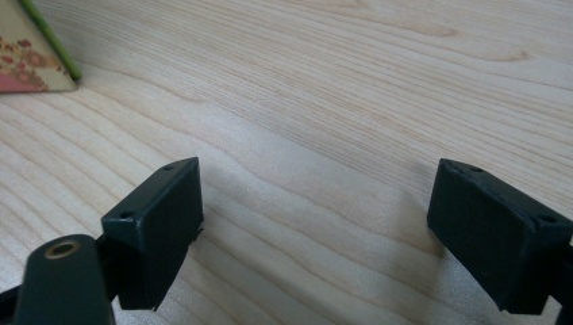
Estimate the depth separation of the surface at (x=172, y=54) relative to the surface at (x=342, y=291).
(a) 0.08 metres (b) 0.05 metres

b

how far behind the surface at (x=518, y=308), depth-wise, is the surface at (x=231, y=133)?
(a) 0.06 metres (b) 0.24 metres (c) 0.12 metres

a

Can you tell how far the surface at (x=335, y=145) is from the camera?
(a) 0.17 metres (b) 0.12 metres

b

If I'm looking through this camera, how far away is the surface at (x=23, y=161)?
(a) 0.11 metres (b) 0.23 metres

a

